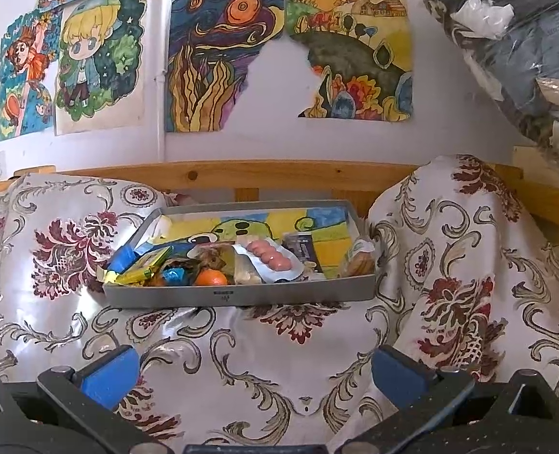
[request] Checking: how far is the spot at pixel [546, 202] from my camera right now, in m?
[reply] 0.488 metres
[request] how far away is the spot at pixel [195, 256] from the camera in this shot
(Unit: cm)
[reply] 54.3 centimetres
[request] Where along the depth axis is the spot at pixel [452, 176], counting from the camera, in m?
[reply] 0.493 metres
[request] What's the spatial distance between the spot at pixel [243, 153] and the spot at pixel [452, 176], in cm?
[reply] 42.3 centimetres
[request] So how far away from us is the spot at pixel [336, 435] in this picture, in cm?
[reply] 25.4 centimetres
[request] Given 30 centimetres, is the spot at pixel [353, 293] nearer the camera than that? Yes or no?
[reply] no
